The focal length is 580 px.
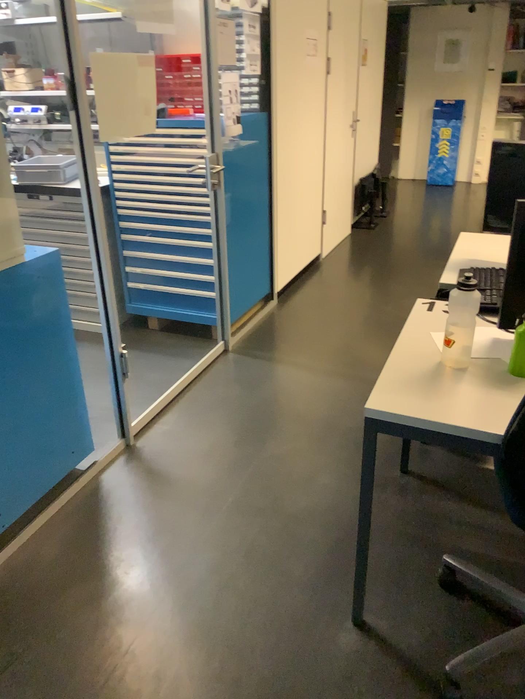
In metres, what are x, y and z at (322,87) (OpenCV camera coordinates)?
(0.48, -1.98, 4.51)

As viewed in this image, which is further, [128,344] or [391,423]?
[128,344]

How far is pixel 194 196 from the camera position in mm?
3215

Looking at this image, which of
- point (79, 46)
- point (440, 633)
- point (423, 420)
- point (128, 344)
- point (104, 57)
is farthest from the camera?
point (128, 344)

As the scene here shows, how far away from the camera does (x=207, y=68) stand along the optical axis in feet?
9.22

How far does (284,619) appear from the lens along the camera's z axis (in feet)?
5.57

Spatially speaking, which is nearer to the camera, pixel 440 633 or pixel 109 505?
pixel 440 633

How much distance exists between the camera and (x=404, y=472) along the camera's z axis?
2.30 metres

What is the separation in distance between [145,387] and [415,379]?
1.78 m

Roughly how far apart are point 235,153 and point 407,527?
85.7 inches

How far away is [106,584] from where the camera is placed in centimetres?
183

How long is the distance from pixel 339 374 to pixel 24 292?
171 centimetres

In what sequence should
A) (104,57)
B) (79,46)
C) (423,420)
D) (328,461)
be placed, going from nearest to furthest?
(423,420)
(79,46)
(104,57)
(328,461)

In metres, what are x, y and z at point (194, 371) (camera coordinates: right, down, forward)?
(-0.35, 0.16, 3.06)

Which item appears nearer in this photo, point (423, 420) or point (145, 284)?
point (423, 420)

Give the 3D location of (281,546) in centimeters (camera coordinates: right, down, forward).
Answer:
(7, 69, 197)

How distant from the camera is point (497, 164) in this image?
2.23m

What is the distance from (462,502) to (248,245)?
2107 mm

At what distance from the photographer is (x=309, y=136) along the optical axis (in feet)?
14.2

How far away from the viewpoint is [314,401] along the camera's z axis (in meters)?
2.84

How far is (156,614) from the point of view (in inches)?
67.9

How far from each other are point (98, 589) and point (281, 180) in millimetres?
2899

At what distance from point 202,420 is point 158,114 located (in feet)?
6.68
